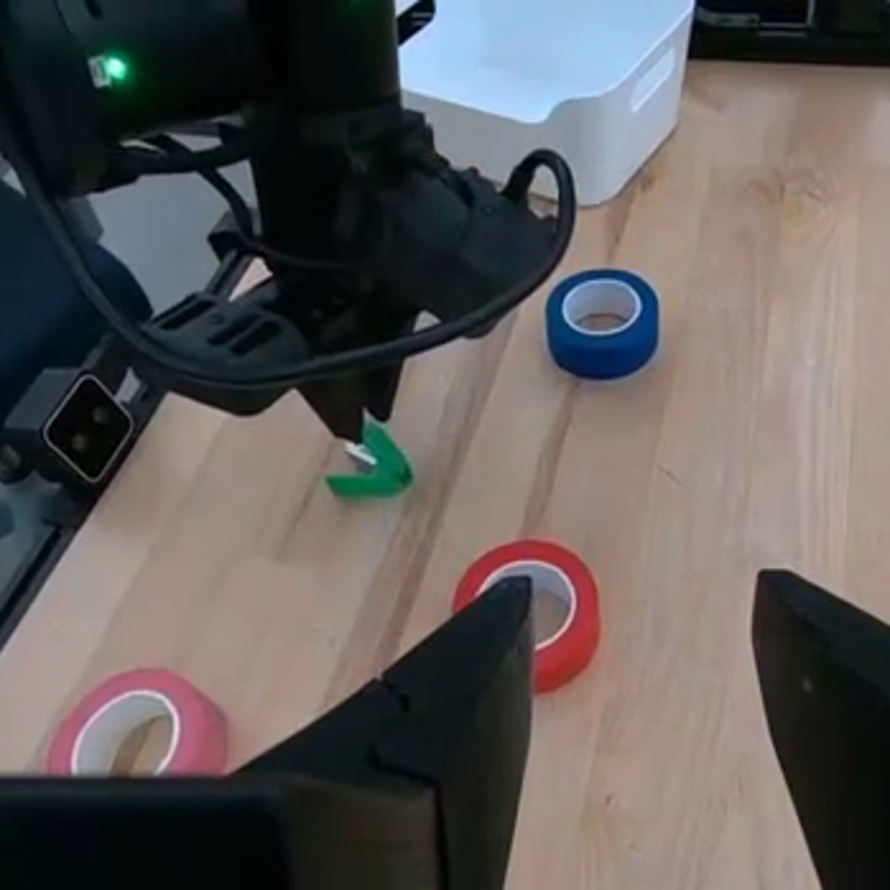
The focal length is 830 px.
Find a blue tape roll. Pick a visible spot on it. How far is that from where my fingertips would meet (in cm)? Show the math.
Where the fingertips would meet: at (641, 606), depth: about 10.9 cm
Blue tape roll: at (600, 355), depth: about 43.0 cm
Ahead = object depth - fingertip depth = 43.0 - 10.9 = 32.1 cm
Right of the fingertips: about 1.0 cm
Down from the fingertips: about -7.6 cm
Total distance = sqrt(ahead^2 + right^2 + down^2) = sqrt(32.1^2 + 1.0^2 + (-7.6)^2) = 33.0 cm
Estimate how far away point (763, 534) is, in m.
0.380
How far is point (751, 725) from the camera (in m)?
0.329
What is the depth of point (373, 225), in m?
0.289
